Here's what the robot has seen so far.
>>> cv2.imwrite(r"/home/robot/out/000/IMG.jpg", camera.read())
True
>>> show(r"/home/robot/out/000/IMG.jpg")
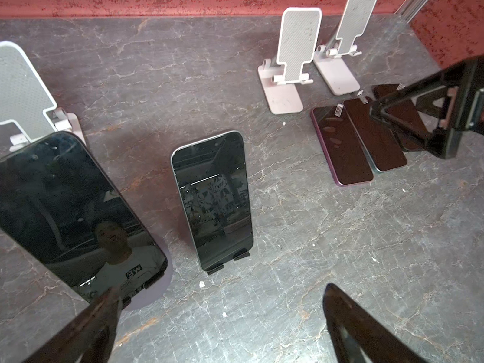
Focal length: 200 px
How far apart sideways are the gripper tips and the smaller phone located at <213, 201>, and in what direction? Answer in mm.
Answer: Seen from the wrist camera, the smaller phone located at <213, 201> is offset from the fingertips by 9 mm left.
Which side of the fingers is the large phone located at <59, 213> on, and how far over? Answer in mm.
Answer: Relative to the jaws, the side-to-side position of the large phone located at <59, 213> is 119 mm left.
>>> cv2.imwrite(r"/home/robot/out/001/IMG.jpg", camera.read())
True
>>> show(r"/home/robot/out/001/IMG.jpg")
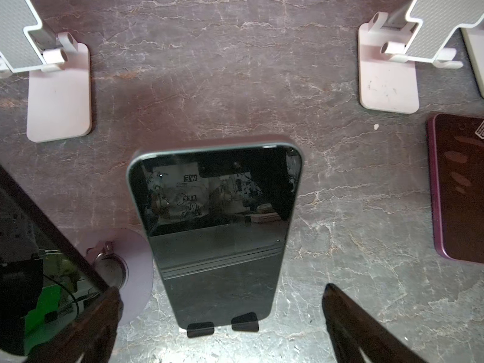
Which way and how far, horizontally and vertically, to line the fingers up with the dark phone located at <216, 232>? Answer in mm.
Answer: To face the dark phone located at <216, 232> head-on, the hand should translate 3 mm left and 22 mm up.
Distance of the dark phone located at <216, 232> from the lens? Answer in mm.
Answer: The depth of the dark phone located at <216, 232> is 98 mm.
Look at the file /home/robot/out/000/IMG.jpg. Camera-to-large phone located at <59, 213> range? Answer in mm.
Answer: The large phone located at <59, 213> sits 149 mm from the camera.
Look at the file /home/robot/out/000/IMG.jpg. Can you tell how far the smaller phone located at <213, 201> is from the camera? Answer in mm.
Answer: Along the camera's viewing axis, the smaller phone located at <213, 201> is 203 mm out.
